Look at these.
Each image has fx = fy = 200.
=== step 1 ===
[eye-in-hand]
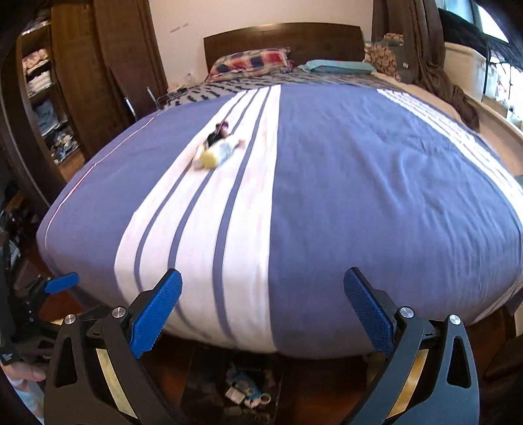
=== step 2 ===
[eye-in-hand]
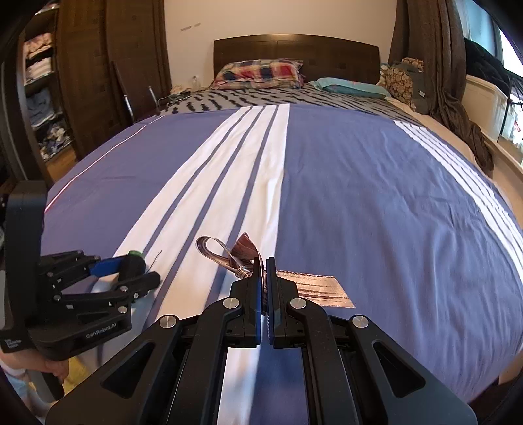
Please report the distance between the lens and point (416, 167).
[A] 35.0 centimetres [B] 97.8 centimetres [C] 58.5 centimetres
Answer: A
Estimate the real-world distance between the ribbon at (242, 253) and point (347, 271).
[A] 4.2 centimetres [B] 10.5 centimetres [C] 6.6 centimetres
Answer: B
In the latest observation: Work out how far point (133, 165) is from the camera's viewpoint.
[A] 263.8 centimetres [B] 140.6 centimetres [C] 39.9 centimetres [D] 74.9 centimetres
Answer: C
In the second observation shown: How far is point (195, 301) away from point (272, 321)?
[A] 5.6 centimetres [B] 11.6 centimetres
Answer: B
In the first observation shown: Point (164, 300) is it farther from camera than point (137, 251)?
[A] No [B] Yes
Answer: A
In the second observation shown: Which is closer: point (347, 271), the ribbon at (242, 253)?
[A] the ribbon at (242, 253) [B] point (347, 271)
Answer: A
